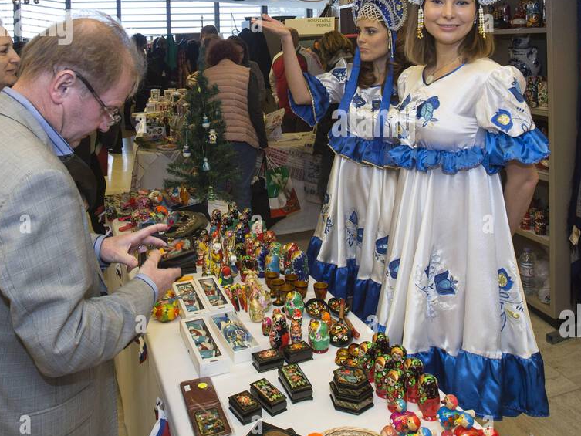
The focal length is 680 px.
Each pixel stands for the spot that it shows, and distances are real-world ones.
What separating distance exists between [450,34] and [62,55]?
4.84 feet

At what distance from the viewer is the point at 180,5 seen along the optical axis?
23.4m

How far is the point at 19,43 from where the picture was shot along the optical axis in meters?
11.0

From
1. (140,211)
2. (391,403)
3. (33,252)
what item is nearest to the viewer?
(33,252)

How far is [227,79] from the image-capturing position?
4.65 m

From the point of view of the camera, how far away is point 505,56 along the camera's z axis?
439cm

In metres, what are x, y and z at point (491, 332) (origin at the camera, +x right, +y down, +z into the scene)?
(0.73, 0.41, 2.42)

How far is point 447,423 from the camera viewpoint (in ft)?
4.97

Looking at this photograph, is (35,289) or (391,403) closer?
(35,289)

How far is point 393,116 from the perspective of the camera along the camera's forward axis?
2849 millimetres

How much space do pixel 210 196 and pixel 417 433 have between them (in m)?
2.29

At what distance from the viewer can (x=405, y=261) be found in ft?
8.33

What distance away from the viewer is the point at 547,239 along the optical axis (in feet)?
12.6

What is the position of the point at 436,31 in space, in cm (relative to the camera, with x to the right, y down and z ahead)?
(54, -69, 241)

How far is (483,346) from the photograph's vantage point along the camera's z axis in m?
2.43

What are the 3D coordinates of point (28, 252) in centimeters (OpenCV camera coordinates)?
(-47, 6, 129)

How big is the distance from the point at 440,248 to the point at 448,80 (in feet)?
2.04

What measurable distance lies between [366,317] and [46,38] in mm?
2108

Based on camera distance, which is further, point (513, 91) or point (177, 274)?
point (513, 91)

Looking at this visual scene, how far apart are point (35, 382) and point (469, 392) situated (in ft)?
5.02

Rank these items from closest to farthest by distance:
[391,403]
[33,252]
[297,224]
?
1. [33,252]
2. [391,403]
3. [297,224]

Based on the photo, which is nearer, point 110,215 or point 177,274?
point 177,274

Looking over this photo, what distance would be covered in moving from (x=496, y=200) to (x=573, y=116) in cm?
153
